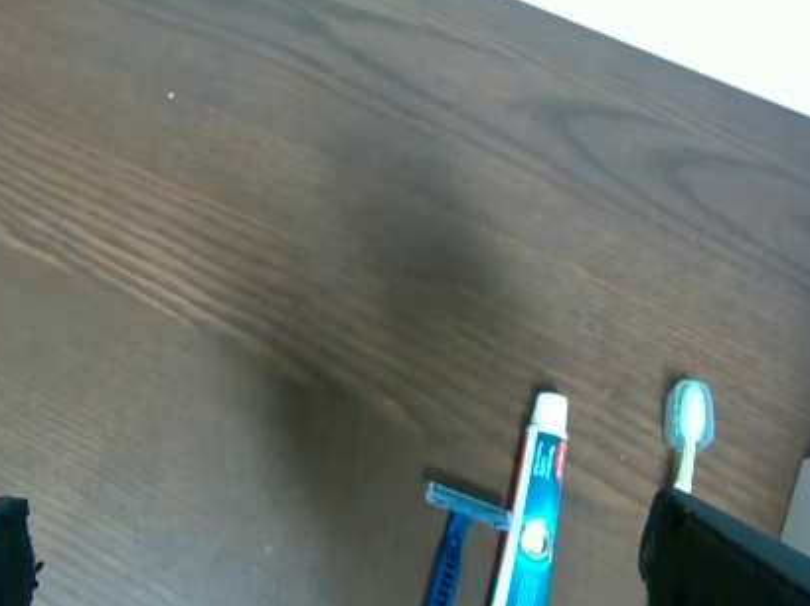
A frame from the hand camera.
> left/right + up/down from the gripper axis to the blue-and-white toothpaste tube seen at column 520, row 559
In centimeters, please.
Go 9.5 cm to the right and 17.6 cm down.
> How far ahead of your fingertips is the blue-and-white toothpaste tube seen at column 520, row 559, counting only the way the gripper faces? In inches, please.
Close to 6.0 in.
